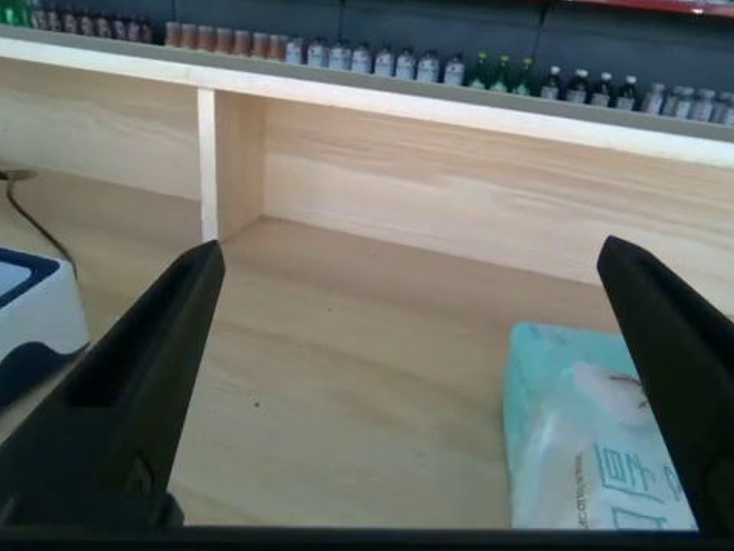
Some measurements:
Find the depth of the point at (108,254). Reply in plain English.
The camera is separated from the point at (108,254) by 0.483 metres.
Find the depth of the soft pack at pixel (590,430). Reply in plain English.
The camera is separated from the soft pack at pixel (590,430) by 0.232 metres.
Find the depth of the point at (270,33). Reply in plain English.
The camera is separated from the point at (270,33) by 2.027 metres.
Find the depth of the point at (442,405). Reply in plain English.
The camera is separated from the point at (442,405) by 0.342 metres.
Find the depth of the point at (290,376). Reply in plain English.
The camera is separated from the point at (290,376) by 0.353 metres.
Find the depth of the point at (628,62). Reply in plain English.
The camera is separated from the point at (628,62) by 1.647 metres.
